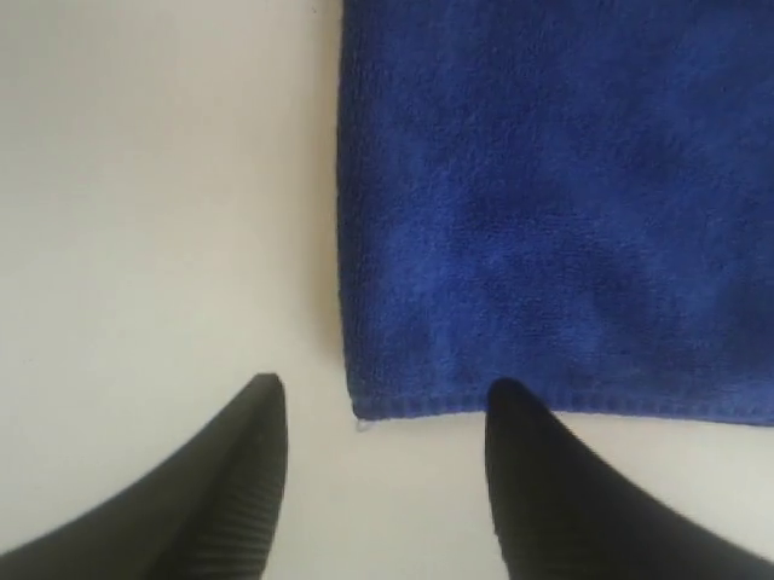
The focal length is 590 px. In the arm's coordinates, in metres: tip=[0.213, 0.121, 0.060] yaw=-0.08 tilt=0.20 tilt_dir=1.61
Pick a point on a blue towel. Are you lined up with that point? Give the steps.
Blue towel: at (558, 162)
Spot straight below the gripper: (384, 365)
Offset right in the image: about 0.045 m
Offset up in the image: about 0.054 m
Image right, in the arm's axes = (cos(yaw), sin(yaw)) = (cos(-0.08), sin(-0.08)) = (0.997, -0.080)
Image up, in the arm's axes = (-sin(yaw), cos(yaw)) = (0.080, 0.997)
Move = offset right * image right + offset up * image up = 0.045 * (0.997, -0.080) + 0.054 * (0.080, 0.997) = (0.049, 0.050) m
New position = tip + move = (0.213, 0.121) + (0.049, 0.050) = (0.262, 0.171) m
Distance to move = sqrt(0.049^2 + 0.050^2) = 0.070 m
Lined up (within 0.02 m)? 0.070 >= 0.02, so no
